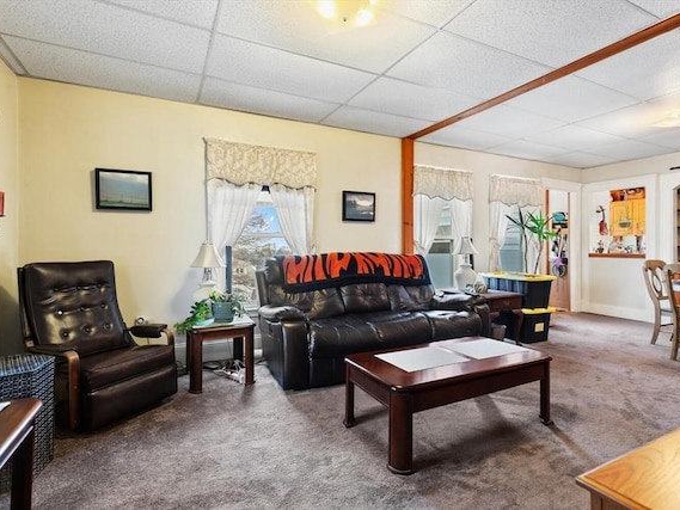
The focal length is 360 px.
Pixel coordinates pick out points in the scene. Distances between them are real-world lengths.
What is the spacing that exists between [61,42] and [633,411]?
4.65 metres

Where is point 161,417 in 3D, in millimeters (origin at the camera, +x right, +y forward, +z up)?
(-1196, 2406, -1090)

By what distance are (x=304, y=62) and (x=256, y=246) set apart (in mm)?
1951

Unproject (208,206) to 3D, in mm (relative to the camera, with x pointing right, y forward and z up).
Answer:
(-1318, 3600, 490)

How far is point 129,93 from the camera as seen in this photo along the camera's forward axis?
326 cm

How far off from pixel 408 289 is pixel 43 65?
3.76m

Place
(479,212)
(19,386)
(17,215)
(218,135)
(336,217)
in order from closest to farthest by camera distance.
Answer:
(19,386) → (17,215) → (218,135) → (336,217) → (479,212)

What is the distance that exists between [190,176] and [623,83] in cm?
397

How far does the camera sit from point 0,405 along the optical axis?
1.37m

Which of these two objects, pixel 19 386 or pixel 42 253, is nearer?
pixel 19 386

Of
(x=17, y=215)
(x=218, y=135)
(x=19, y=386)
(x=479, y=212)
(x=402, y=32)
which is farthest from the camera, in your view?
(x=479, y=212)

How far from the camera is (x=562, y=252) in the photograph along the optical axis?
6549 mm

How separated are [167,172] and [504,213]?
15.3 ft

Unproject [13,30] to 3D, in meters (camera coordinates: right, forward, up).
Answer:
(-2.08, 2.26, 1.44)

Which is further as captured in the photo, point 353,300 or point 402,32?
point 353,300

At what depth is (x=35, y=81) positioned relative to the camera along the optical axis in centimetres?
293

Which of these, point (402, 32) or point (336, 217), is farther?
point (336, 217)

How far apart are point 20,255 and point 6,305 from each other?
0.46m

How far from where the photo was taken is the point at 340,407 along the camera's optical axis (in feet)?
8.44

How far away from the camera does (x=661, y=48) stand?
8.68 feet

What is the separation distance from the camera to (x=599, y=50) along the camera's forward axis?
2640 millimetres

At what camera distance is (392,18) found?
2225mm

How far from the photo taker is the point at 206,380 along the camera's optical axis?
309cm
